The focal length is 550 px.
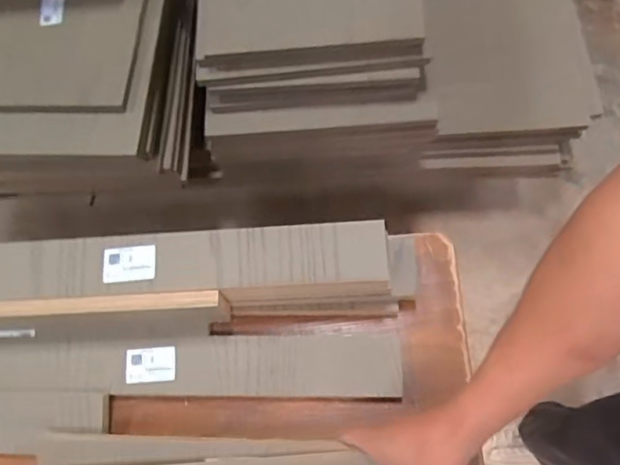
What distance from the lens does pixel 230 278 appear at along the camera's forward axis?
23.53 inches

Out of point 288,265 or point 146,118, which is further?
point 146,118

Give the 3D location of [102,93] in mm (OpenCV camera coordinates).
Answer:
(-367, -243, 974)

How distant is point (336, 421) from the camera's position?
61.8 centimetres

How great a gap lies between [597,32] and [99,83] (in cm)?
122.0

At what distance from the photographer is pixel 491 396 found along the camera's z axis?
1.471 ft

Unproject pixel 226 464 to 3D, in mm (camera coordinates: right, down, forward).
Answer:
(-89, 246, 559)

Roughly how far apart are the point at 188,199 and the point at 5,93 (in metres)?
0.542

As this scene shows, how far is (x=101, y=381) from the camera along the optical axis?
0.626m

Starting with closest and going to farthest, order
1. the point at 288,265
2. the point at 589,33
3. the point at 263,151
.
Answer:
1. the point at 288,265
2. the point at 263,151
3. the point at 589,33

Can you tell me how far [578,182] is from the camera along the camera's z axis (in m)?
1.327

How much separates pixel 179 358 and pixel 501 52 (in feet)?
2.981

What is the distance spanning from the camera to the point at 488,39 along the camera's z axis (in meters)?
1.157

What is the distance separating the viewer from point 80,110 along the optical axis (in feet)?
2.915

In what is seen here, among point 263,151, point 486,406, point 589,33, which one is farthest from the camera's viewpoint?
point 589,33

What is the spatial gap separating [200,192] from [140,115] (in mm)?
504

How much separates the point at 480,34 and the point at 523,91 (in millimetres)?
149

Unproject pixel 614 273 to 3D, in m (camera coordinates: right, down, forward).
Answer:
(0.202, 0.028, 0.373)

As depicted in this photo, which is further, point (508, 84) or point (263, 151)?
point (508, 84)

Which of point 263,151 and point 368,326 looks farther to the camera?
point 263,151

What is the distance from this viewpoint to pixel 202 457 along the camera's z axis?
1.860 feet

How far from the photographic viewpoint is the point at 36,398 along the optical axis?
62.0 cm

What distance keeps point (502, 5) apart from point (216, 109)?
0.664 metres
